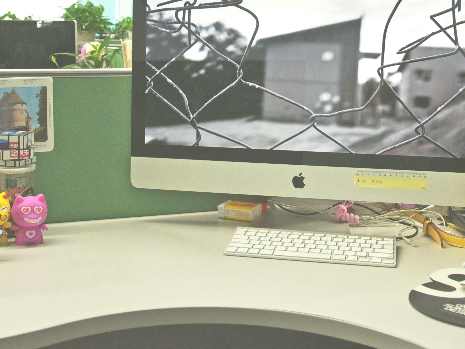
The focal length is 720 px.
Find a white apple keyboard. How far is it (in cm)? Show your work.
Position in the image: (314, 246)
Endpoints: (230, 242), (395, 252)
Apparent span = sqrt((395 - 230)^2 + (252 - 242)^2) = 165 px
True span: about 28.3 cm
Distance = focal length * true span / apparent span = 720 * 28.3 / 165 = 123.5 cm
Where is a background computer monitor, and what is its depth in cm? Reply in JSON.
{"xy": [310, 74], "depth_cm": 131.0}
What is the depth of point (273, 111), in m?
1.320
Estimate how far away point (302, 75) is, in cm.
131.4
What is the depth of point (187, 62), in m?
1.351
